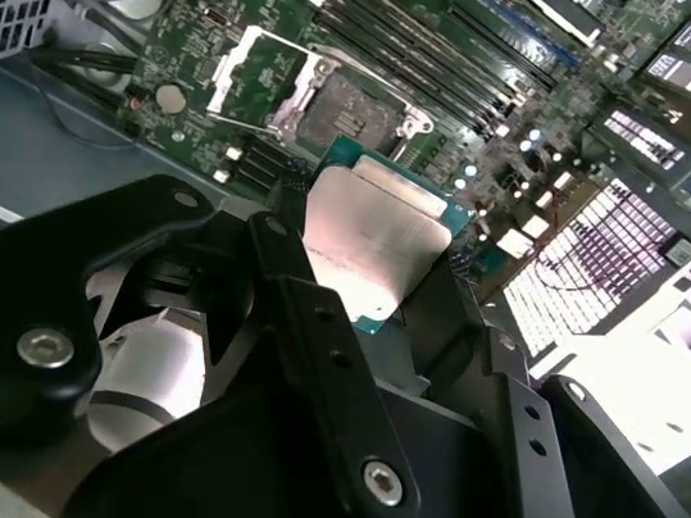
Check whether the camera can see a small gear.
no

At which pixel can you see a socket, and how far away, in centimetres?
(348, 107), 35.3 cm

